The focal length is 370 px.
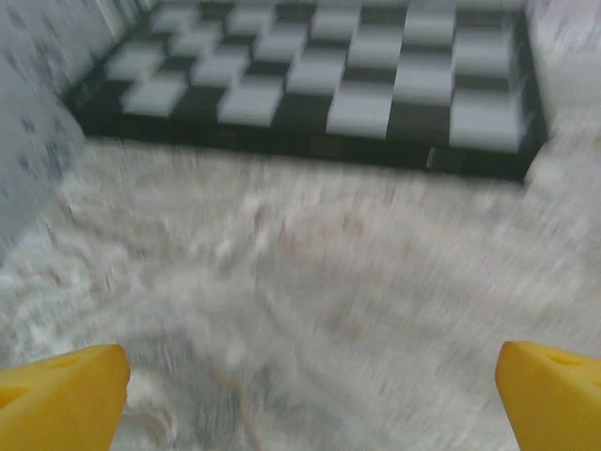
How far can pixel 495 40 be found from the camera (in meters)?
0.290

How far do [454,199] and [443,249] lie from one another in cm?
4.2

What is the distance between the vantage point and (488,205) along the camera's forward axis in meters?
0.248

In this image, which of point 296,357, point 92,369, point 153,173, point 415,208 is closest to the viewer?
point 92,369

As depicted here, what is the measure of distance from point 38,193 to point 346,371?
30.5cm

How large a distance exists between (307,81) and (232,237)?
13.2 centimetres

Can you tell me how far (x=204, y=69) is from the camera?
0.304 meters

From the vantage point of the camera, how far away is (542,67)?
1.086ft

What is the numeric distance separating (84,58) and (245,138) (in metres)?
0.228

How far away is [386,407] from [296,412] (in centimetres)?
4.5

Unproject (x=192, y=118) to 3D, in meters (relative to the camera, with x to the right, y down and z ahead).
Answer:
(-0.082, -0.078, 0.267)

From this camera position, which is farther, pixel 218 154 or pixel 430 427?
pixel 218 154

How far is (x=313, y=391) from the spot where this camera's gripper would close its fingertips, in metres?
0.109

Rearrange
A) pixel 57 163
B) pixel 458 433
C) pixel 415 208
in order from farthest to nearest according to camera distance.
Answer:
1. pixel 57 163
2. pixel 415 208
3. pixel 458 433

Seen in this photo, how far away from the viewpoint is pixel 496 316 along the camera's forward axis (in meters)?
0.204

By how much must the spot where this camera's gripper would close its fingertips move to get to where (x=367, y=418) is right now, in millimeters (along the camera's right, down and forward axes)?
(30, 60, 87)

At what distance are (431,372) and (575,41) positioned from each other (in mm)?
361

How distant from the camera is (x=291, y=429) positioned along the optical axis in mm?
180

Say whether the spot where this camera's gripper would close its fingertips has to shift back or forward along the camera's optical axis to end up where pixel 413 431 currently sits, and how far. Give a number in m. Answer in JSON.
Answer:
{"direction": "forward", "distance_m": 0.082}

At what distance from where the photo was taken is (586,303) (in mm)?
204

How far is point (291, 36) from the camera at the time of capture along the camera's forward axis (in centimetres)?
32.2

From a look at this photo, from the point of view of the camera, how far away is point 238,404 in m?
0.189

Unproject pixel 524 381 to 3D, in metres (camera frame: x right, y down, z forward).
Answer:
(0.049, 0.035, 0.082)

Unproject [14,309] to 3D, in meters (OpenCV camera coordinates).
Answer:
(-0.186, 0.053, 0.233)

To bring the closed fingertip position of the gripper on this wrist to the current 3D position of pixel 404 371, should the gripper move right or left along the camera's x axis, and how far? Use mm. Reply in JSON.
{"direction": "right", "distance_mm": 50}

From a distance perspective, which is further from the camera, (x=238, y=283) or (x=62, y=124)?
(x=62, y=124)

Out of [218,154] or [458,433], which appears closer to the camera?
[458,433]
